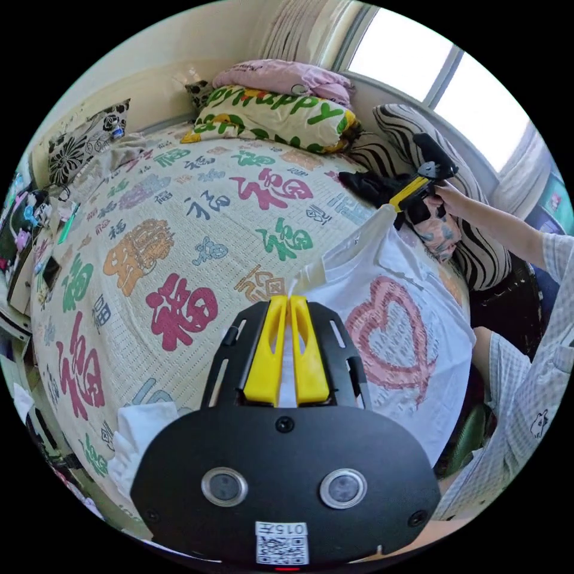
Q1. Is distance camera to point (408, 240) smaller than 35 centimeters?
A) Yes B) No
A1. B

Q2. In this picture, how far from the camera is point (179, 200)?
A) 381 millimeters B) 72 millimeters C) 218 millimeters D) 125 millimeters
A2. A

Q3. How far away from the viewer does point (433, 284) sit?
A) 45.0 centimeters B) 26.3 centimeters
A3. A

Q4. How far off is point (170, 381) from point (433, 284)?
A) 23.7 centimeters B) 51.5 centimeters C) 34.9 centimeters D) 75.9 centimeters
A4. D

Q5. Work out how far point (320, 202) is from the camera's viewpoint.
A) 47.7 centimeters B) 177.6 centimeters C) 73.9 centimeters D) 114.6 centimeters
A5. A

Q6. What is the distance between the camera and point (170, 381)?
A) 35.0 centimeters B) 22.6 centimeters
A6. B

